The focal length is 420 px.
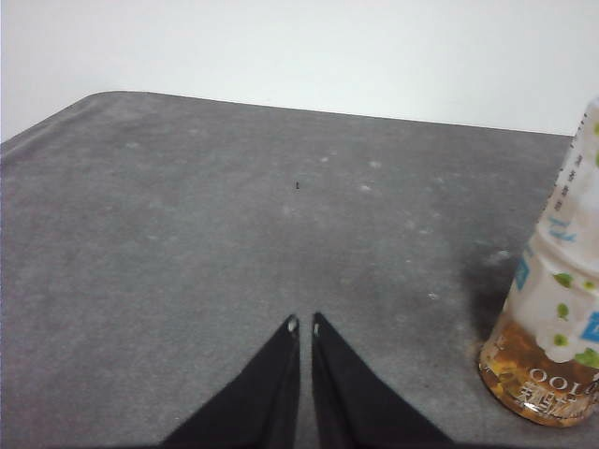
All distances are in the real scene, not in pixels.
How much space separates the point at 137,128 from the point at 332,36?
12.44 inches

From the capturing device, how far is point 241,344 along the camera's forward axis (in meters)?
0.28

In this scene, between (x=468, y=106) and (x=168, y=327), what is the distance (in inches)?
23.67

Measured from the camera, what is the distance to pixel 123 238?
362 millimetres

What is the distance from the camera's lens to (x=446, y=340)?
11.54 inches

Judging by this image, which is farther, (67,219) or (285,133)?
(285,133)

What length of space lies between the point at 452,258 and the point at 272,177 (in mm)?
217

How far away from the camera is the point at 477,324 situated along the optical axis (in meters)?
0.31

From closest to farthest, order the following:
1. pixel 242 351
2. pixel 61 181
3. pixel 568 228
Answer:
pixel 568 228 < pixel 242 351 < pixel 61 181

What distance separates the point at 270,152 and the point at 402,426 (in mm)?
501

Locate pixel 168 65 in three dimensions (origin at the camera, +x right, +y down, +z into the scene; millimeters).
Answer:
(-217, -251, 673)

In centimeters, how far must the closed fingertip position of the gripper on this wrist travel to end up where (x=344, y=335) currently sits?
17.4

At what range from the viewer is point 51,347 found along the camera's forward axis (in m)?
0.26

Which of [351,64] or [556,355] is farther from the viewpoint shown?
[351,64]

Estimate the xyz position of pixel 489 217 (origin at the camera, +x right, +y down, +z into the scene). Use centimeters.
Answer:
(19.1, -0.8, 44.6)

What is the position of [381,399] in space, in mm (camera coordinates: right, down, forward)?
(14, 32, 77)

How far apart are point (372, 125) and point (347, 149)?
0.396ft

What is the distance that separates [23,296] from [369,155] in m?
0.41

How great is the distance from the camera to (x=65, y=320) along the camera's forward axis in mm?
280

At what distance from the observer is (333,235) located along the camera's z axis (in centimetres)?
39.4

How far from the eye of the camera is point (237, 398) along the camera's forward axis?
0.08 m

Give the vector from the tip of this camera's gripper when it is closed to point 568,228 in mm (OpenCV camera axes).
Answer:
(117, -28, 70)

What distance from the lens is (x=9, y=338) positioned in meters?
0.27

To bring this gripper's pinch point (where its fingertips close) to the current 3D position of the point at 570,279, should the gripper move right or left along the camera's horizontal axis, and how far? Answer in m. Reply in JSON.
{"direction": "right", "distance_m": 0.124}

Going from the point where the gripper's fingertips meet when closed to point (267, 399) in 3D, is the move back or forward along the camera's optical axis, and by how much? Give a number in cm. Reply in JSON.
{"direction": "back", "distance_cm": 4.5}

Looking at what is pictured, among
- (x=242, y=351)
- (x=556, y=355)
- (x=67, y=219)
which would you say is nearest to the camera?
(x=556, y=355)

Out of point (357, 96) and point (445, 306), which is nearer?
point (445, 306)
